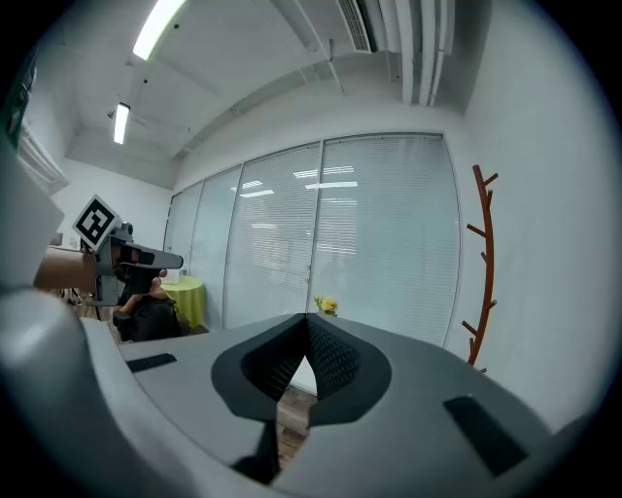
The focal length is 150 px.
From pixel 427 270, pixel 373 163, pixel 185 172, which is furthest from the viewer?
pixel 185 172

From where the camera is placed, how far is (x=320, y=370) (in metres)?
0.083

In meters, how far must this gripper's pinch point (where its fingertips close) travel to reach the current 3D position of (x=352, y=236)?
1.034

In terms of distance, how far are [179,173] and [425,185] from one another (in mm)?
5111

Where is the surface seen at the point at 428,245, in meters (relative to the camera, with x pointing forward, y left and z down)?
(0.851, -0.816, 0.014)

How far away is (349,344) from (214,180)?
272.7 centimetres

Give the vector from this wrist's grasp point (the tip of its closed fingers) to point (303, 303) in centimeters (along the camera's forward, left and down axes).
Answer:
(105.9, 3.9, 44.7)

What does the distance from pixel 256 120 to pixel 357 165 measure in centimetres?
187.1

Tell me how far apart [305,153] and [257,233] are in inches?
37.88

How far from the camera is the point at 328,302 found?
32.84 inches

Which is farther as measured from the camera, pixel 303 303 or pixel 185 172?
pixel 185 172

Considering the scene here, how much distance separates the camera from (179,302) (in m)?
1.285

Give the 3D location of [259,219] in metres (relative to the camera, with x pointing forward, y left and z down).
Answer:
(1.474, 0.512, -0.252)

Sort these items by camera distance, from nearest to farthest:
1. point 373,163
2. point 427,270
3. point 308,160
point 427,270
point 373,163
point 308,160

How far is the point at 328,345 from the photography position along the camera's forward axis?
81 millimetres

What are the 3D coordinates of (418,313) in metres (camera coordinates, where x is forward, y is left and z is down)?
(0.819, -0.750, 0.482)

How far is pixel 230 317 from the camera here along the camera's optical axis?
1.523 metres

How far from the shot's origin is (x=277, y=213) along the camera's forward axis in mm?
1388

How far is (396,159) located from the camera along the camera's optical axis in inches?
39.18

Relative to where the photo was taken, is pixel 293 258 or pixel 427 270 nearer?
pixel 427 270

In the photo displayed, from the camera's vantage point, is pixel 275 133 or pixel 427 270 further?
pixel 275 133

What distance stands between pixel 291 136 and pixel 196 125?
2459mm

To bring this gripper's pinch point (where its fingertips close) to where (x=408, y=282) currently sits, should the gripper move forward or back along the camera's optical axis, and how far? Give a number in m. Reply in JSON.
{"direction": "forward", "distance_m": 0.772}

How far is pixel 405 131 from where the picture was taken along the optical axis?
0.942 m

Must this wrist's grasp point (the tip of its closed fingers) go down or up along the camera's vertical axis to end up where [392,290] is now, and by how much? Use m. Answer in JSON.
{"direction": "down", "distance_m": 0.271}

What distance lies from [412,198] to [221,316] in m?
2.359

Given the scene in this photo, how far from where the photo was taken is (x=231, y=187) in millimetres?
1774
